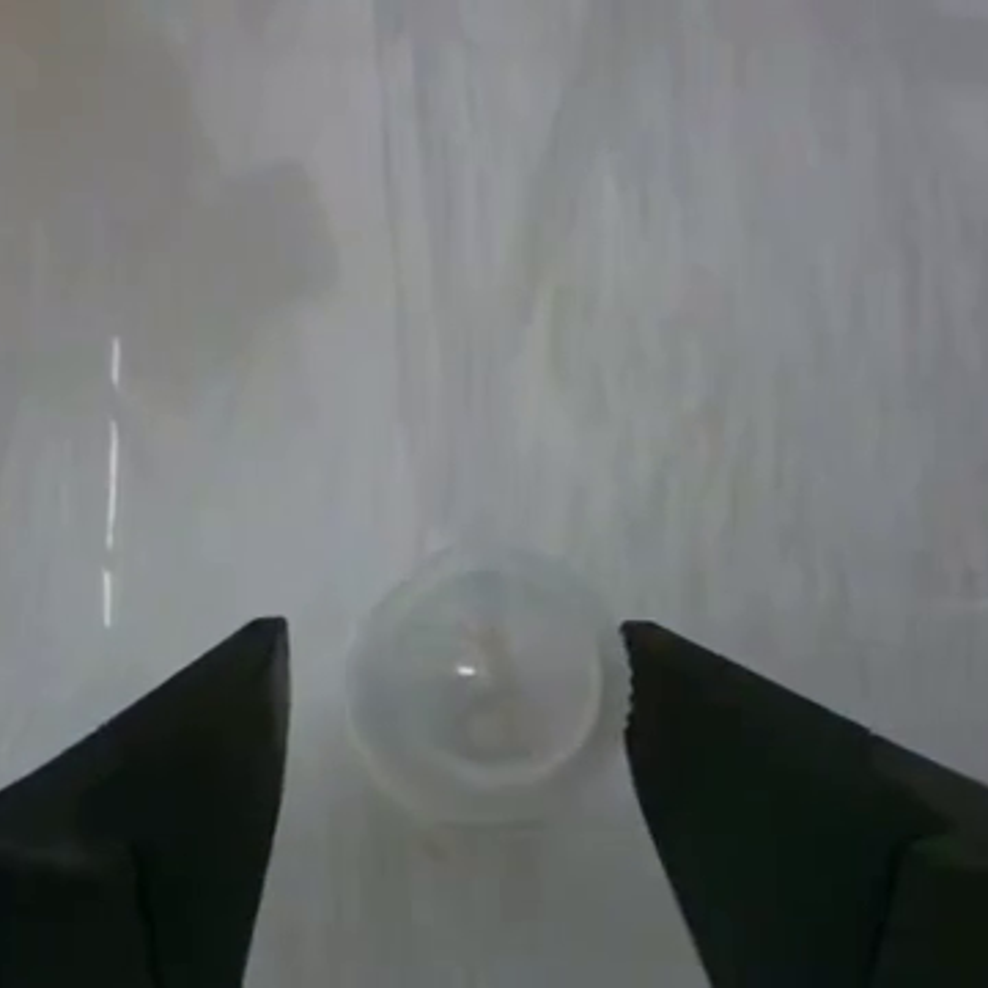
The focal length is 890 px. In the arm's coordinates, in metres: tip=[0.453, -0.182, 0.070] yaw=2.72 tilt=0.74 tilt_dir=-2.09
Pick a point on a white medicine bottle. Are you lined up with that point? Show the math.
White medicine bottle: at (478, 692)
Spot straight below the gripper: (396, 736)
Error right in the image ~ 0.017 m
Error up in the image ~ 0.009 m
Image right, in the arm's axes = (cos(yaw), sin(yaw)) = (cos(2.72), sin(2.72)) = (-0.912, 0.409)
Image up, in the arm's axes = (-sin(yaw), cos(yaw)) = (-0.409, -0.912)
Move = error right * image right + error up * image up = 0.017 * (-0.912, 0.409) + 0.009 * (-0.409, -0.912) = (-0.019, -0.001) m
New position = tip + move = (0.453, -0.182) + (-0.019, -0.001) = (0.434, -0.183) m
Length of the move = sqrt((-0.019)**2 + (-0.001)**2) = 0.019 m
Lined up (within 0.02 m)? 0.019 < 0.02, so yes
